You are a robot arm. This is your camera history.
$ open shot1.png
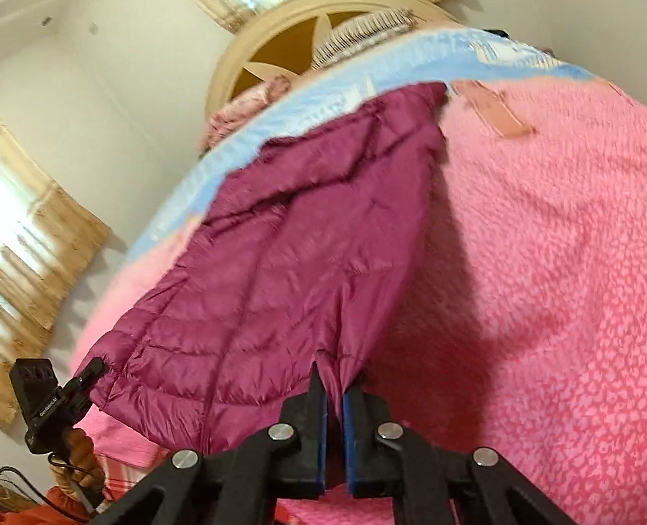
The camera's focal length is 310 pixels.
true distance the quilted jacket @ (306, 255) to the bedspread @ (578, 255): 0.212 meters
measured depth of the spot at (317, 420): 0.084 meters
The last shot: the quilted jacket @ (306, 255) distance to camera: 0.272 meters
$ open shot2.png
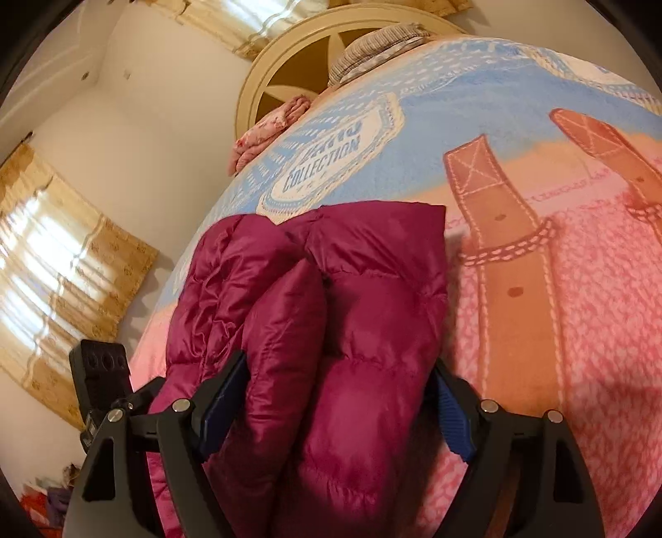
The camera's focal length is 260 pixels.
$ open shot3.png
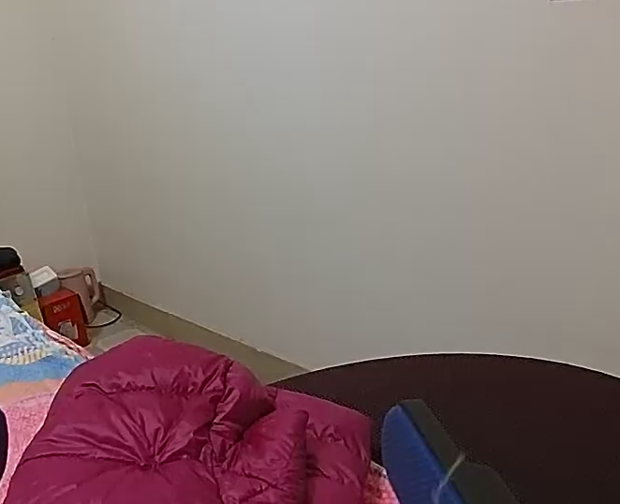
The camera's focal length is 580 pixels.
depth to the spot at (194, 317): 1.872 meters
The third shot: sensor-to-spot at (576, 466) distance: 0.409 meters
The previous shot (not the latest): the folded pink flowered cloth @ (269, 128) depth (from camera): 1.083 meters
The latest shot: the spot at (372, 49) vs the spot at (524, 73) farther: The spot at (372, 49)
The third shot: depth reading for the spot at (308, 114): 1.295 meters
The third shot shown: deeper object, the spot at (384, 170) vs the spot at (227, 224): The spot at (227, 224)
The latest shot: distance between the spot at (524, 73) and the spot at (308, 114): 0.526 meters
